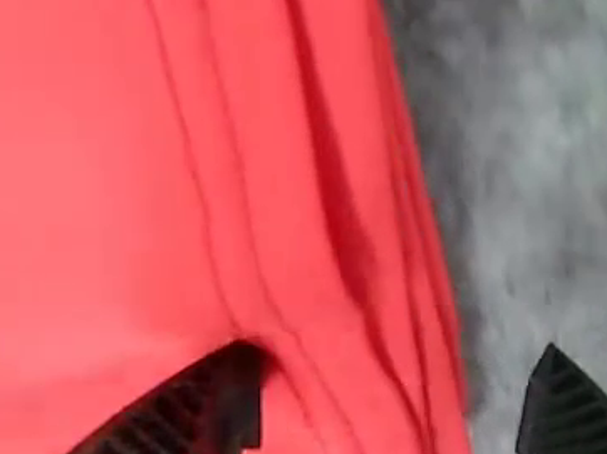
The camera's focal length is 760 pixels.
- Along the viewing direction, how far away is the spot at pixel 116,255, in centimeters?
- I'd estimate 13.1 centimeters.
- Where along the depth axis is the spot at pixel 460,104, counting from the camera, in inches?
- 4.7 inches or so.
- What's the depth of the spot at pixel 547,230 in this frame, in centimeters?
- The depth is 12.6 centimeters.
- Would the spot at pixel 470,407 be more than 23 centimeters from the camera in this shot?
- no
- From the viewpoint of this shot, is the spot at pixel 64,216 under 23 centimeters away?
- yes
